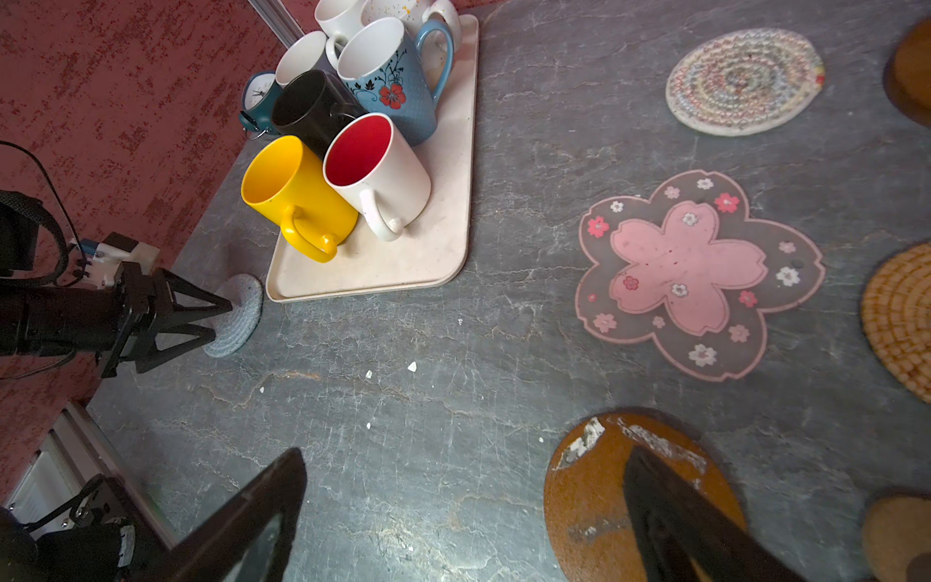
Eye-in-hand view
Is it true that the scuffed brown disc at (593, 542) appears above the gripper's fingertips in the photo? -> No
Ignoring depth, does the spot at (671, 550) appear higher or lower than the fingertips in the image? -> Lower
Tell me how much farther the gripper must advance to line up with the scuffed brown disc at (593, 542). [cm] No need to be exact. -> 5 centimeters
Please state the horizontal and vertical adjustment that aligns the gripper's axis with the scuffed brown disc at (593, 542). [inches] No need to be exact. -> Right 3 inches; down 5 inches
